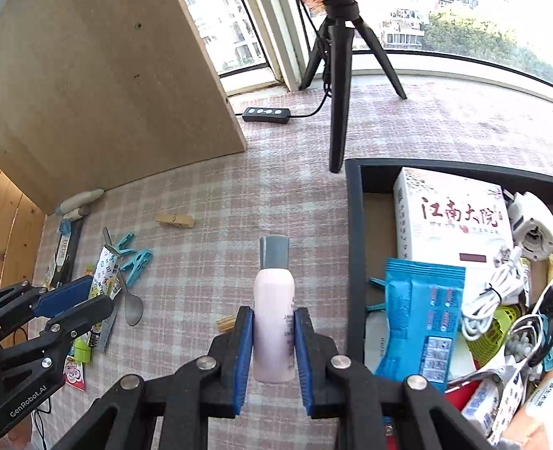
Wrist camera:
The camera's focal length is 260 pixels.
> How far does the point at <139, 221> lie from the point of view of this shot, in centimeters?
roughly 33.4 centimeters
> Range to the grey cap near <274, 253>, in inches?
roughly 5.0 inches
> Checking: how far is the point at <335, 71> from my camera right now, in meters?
roughly 0.210 meters
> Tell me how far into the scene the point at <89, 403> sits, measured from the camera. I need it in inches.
roughly 9.4 inches
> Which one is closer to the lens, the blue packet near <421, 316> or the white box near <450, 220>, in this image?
the blue packet
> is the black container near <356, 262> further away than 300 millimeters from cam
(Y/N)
N
